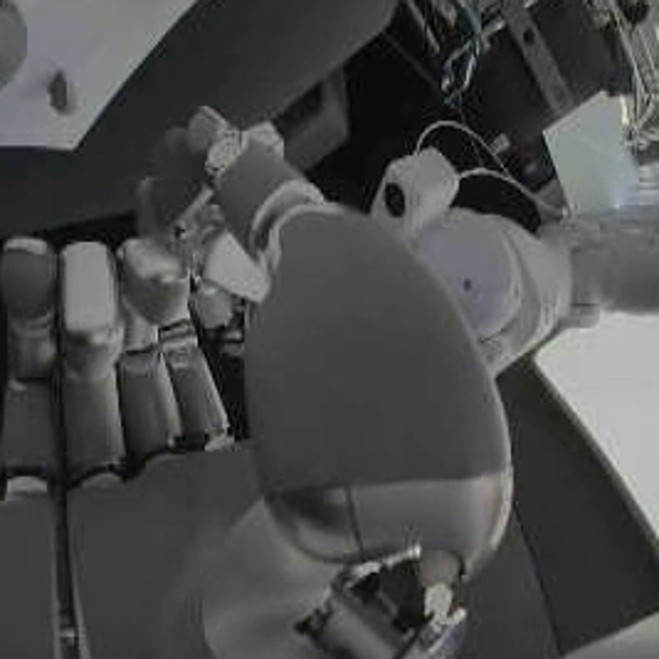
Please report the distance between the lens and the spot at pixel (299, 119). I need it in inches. 39.1 inches
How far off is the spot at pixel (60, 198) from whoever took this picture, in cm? 29.2 centimeters
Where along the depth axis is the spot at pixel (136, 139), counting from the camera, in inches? 12.6 inches
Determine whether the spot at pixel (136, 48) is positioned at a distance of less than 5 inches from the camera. no
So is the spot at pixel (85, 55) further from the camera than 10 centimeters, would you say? yes
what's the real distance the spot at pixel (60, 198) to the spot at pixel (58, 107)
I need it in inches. 7.7 inches
